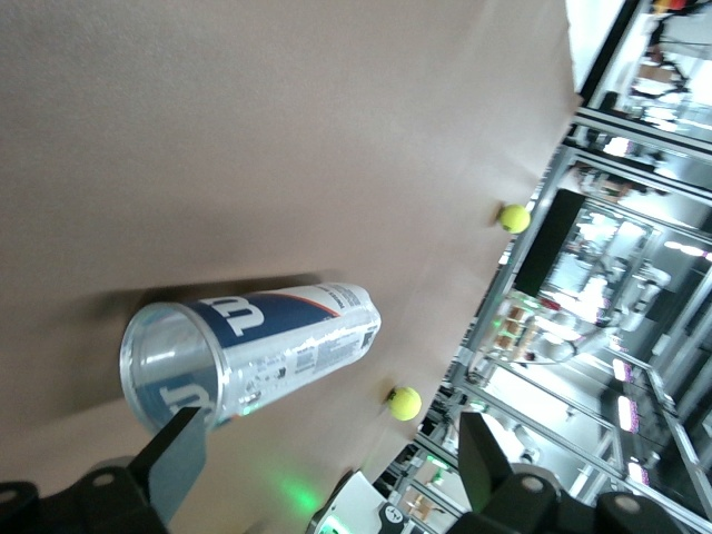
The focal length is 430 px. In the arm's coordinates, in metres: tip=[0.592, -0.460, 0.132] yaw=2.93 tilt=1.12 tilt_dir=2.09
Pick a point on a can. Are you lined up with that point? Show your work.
Can: at (226, 355)
Going straight down, the gripper lands at: (118, 281)
Error right in the picture ~ 0.009 m
Error up in the picture ~ -0.027 m
Picture right, in the arm's axes = (cos(yaw), sin(yaw)) = (cos(2.93), sin(2.93)) = (-0.978, 0.210)
Picture up, in the arm's axes = (-sin(yaw), cos(yaw)) = (-0.210, -0.978)
Move = error right * picture right + error up * picture up = 0.009 * (-0.978, 0.210) + (-0.027) * (-0.210, -0.978) = (-0.003, 0.028) m
Target = tip + move = (0.592, -0.460) + (-0.003, 0.028) = (0.589, -0.432) m
Length of the move = sqrt((-0.003)**2 + 0.028**2) = 0.028 m
Lined up (within 0.02 m)? 0.028 >= 0.02, so no
